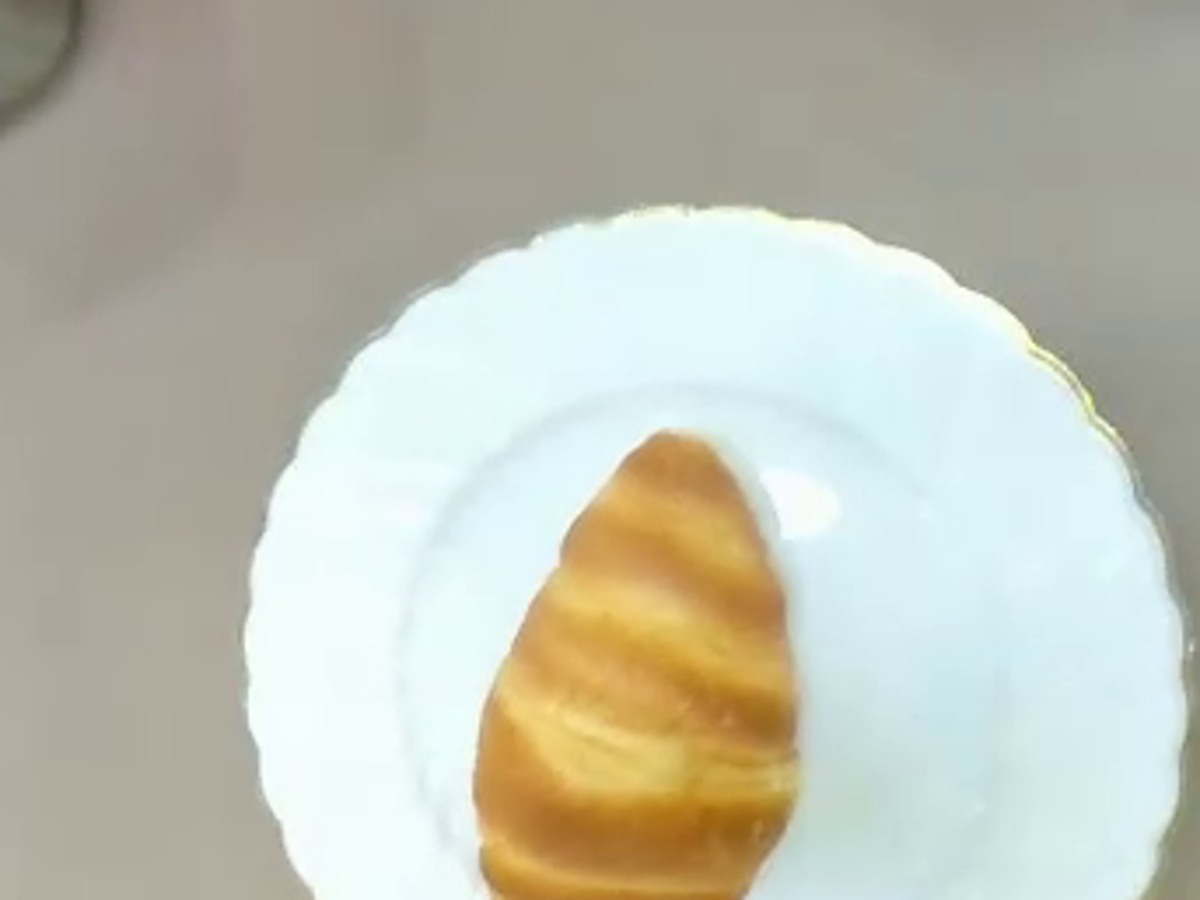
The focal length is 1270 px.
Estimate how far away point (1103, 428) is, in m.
0.255
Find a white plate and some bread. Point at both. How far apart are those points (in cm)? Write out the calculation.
White plate: pixel (988, 628), depth ≈ 27.0 cm
Bread: pixel (638, 733), depth ≈ 25.1 cm
Difference across the image ≈ 7.7 cm
Depth difference = 27.0 − 25.1 = 1.9 cm
Straight-line distance = √(difference across the image² + depth difference²) = √(7.7² + 1.9²) = 7.9 cm
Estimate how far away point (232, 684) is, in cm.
31.9
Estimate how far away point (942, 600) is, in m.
0.271
